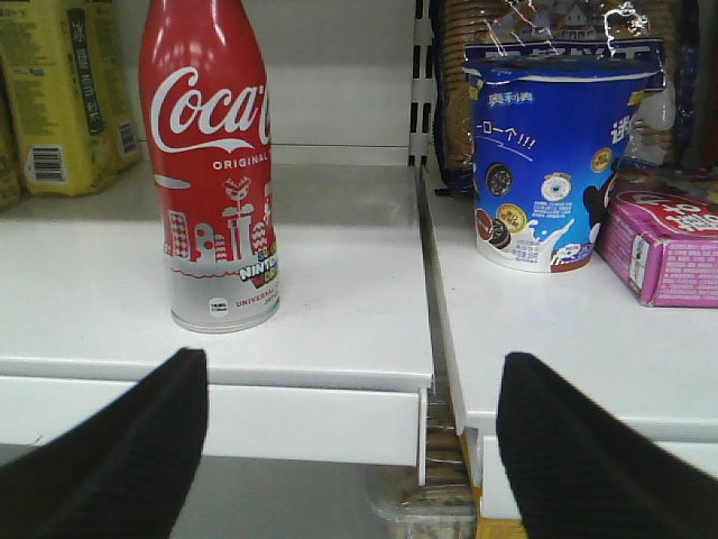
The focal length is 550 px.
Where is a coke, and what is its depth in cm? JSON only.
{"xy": [203, 75], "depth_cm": 21.0}
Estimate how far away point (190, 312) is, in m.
0.252
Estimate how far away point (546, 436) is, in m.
0.095
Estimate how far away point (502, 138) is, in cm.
28.8
